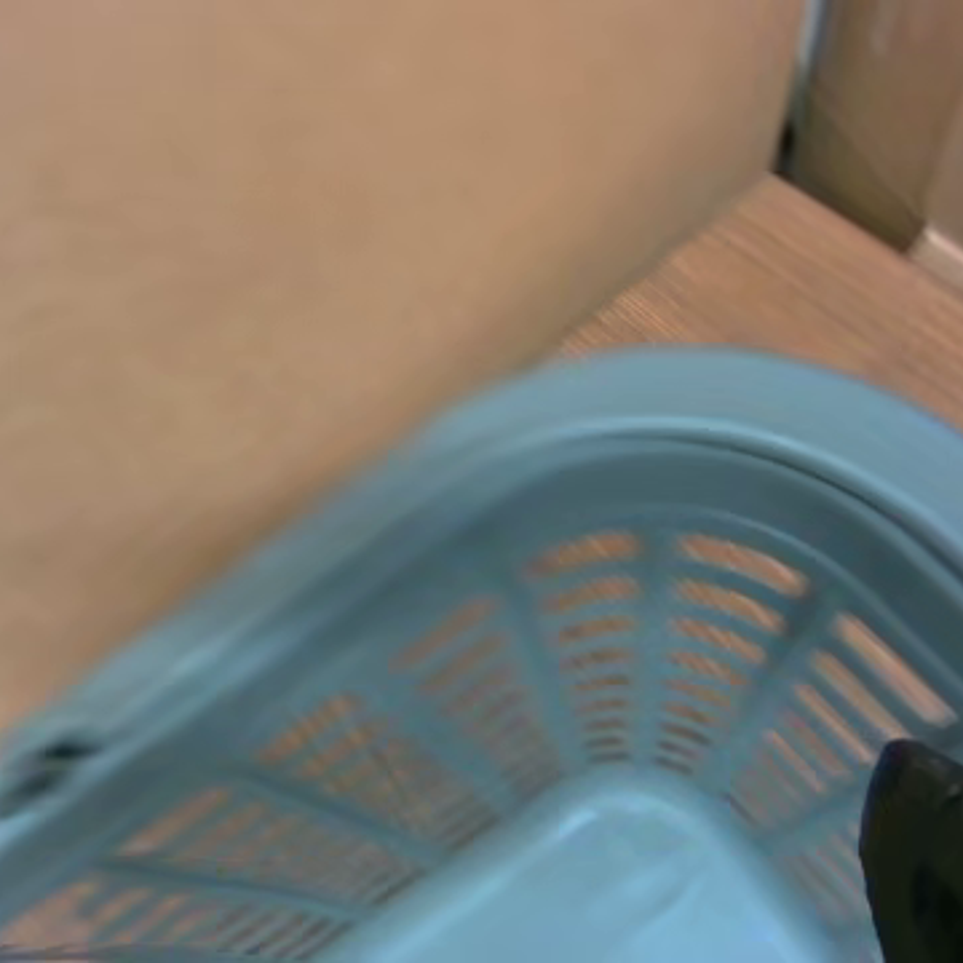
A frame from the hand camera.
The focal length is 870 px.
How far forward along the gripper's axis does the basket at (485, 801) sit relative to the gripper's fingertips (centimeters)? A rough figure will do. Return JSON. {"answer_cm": 17}
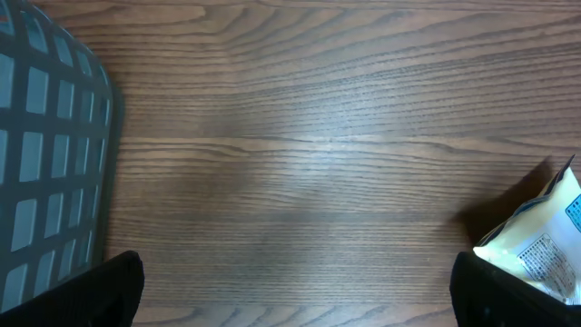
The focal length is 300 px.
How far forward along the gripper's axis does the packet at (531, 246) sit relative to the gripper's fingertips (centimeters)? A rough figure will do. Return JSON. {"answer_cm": 11}
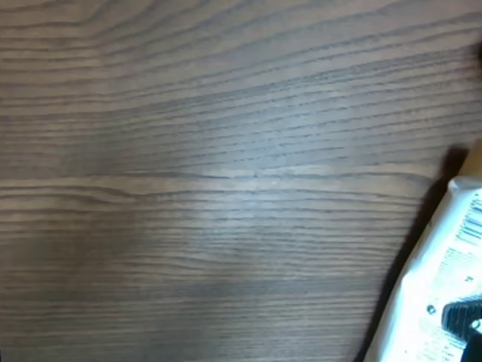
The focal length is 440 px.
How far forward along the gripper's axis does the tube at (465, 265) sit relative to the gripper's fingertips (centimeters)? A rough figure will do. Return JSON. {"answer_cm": 15}
